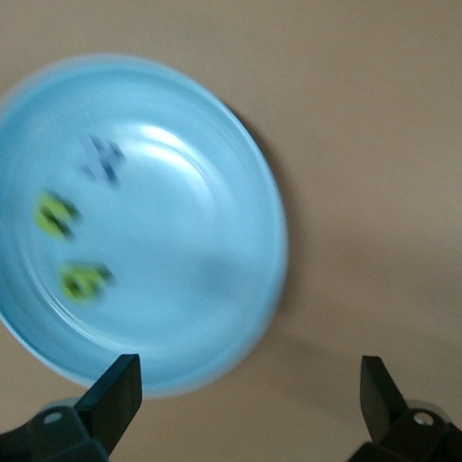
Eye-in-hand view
the blue plate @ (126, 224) lateral displacement from the fingertips - left 8.5 centimetres
axial distance tip to the blue plate - 8.2 centimetres
